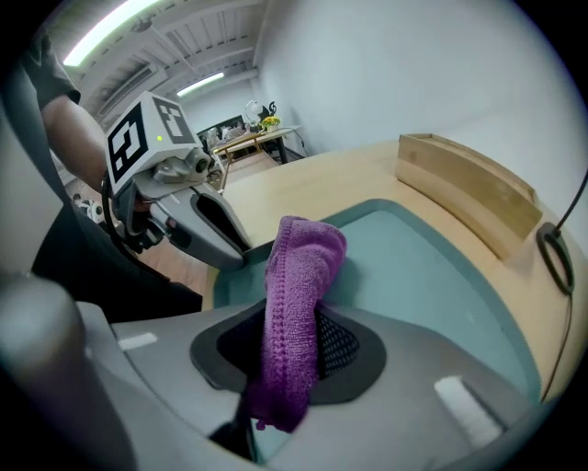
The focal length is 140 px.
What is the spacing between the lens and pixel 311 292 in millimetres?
85

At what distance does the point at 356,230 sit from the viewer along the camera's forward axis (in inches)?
6.08

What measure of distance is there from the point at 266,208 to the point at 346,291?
172mm

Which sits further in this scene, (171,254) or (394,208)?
(171,254)

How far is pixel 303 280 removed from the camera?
0.088 meters

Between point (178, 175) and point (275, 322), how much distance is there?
0.153 metres

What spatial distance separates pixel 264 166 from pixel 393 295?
0.692 metres

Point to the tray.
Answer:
(432,277)

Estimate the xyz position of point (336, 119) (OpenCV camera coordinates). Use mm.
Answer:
(413, -1075, 1078)

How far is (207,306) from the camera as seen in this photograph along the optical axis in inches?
4.57

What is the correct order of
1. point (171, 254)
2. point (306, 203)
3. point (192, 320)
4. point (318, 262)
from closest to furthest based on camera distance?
1. point (192, 320)
2. point (318, 262)
3. point (306, 203)
4. point (171, 254)

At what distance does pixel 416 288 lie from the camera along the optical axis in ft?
0.308

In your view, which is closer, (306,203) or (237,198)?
(306,203)

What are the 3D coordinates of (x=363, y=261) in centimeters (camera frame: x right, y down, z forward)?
(6.9, 3.0, 12.6)

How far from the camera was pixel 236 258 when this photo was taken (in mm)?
129

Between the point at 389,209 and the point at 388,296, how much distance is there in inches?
4.57

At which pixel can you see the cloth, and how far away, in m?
(303,268), 0.094 m

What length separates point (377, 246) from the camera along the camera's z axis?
133mm

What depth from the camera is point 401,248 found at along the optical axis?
0.407ft
